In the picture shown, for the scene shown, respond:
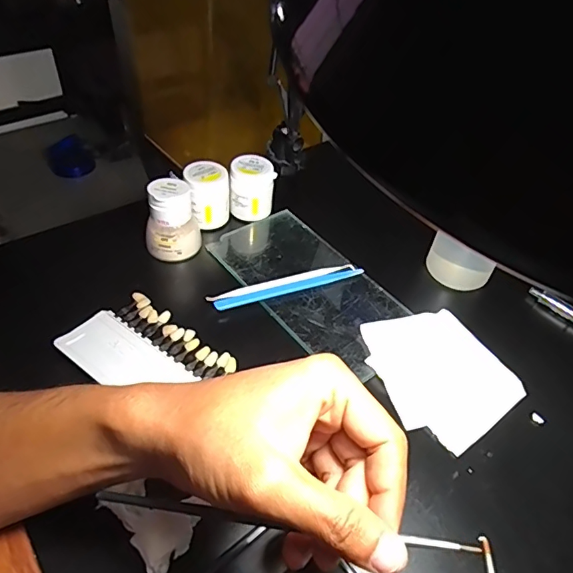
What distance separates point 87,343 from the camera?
36.8cm

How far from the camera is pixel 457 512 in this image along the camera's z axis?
1.014 feet

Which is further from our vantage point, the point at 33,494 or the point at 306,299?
the point at 306,299

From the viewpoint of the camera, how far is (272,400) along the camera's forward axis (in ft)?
0.718

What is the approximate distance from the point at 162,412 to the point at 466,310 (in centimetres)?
34.3

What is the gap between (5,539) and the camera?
0.272m

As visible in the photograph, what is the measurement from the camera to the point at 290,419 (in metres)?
0.217

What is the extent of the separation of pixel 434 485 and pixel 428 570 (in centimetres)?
5.3

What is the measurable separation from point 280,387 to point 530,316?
0.323 metres

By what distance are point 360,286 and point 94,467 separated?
273 mm

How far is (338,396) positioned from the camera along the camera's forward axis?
0.732ft

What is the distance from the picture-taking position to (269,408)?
0.711 feet

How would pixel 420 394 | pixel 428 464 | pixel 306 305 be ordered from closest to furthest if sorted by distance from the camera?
pixel 428 464
pixel 420 394
pixel 306 305

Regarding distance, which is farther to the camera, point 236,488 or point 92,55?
point 92,55

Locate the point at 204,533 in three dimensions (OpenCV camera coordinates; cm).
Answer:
(-4.8, 14.5, 28.4)

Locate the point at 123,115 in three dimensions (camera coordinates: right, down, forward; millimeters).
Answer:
(-313, -328, 929)

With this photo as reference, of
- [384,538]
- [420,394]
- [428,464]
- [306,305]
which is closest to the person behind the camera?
[384,538]

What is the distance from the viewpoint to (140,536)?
10.65 inches

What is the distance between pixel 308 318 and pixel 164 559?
0.209m

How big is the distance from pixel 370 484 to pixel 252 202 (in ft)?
1.032

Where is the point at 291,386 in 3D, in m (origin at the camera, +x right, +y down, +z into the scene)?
(0.002, 0.046, 0.224)

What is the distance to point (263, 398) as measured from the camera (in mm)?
219

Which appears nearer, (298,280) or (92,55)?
(298,280)
